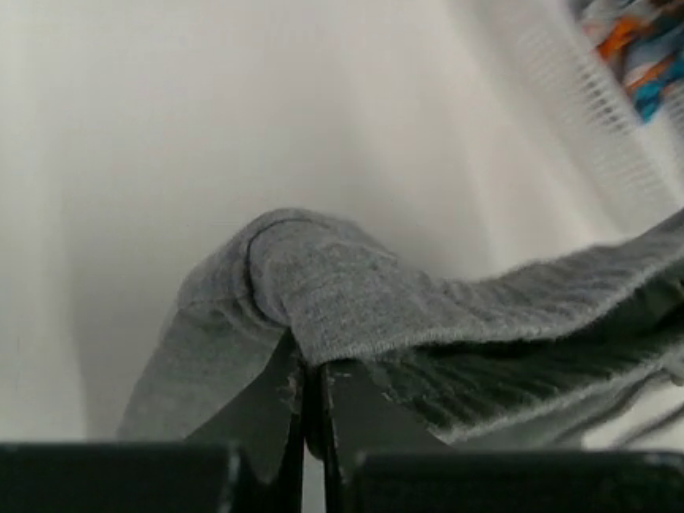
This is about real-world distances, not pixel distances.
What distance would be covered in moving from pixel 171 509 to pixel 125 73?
0.539m

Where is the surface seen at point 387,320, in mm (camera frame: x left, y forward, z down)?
(-9, 130, 13)

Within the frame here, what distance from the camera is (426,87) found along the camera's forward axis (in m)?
0.661

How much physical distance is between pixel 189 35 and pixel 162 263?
216 mm

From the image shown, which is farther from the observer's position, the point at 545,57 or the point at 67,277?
the point at 545,57

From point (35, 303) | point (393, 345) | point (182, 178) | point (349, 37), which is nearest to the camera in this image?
point (393, 345)

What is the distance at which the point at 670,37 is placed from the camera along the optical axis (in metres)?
0.731

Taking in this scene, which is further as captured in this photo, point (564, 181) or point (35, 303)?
point (564, 181)

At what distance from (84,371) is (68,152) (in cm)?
17.1

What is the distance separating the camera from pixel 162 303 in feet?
1.553

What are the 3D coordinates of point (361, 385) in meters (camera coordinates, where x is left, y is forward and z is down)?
(-0.003, 0.101, 0.021)

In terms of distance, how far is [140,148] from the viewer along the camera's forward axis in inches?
19.72

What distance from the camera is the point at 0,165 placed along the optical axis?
0.449m

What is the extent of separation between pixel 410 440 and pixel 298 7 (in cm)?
60.3

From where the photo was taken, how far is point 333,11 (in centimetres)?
63.2

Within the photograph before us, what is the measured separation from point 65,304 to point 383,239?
0.283 m

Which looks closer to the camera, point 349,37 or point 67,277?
point 67,277

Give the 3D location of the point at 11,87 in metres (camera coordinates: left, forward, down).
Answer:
(0.259, 0.469, -0.132)

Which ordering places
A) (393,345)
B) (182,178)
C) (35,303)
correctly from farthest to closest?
(182,178) → (35,303) → (393,345)

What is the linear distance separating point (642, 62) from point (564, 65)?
0.395 ft

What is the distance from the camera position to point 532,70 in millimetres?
727

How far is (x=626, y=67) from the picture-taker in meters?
0.744

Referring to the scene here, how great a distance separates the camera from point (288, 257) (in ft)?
0.484
